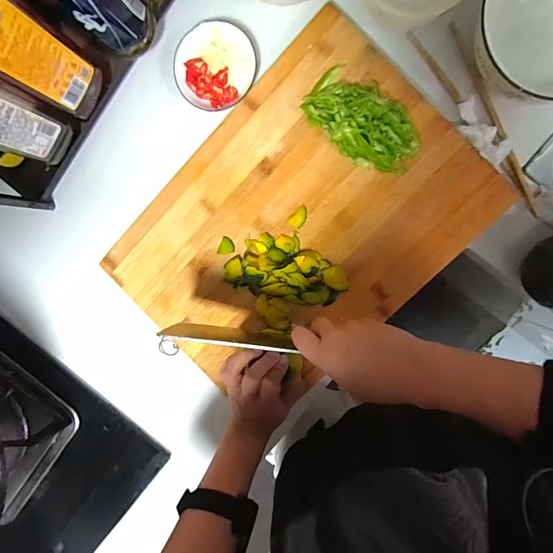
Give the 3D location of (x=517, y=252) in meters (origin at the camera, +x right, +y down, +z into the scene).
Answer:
(0.285, -0.028, 0.432)

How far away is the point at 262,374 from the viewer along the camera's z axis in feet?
1.246

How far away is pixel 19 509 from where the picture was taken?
53.3 centimetres

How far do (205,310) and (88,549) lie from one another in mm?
399

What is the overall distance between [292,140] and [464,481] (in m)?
0.400

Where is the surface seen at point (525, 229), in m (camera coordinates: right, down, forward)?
(0.290, -0.055, 0.427)

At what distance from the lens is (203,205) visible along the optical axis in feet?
1.496

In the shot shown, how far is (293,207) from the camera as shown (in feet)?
1.449

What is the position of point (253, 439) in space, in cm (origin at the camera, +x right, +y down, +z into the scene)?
(-2.6, 18.3, 40.3)

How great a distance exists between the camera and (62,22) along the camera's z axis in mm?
455

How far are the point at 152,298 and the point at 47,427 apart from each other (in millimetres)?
245

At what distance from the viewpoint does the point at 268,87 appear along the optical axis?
1.428ft

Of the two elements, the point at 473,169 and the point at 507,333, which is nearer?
the point at 473,169

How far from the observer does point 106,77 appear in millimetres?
456

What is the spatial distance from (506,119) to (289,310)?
322 mm

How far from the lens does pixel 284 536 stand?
387 mm

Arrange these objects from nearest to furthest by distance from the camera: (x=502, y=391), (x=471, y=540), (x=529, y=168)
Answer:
(x=502, y=391)
(x=471, y=540)
(x=529, y=168)

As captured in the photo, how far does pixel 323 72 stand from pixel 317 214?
0.518ft

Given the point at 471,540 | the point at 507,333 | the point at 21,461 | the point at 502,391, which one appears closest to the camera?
the point at 502,391

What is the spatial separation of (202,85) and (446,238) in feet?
1.104

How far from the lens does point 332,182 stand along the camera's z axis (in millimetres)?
436

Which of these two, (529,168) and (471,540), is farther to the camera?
(529,168)

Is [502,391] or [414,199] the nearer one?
[502,391]
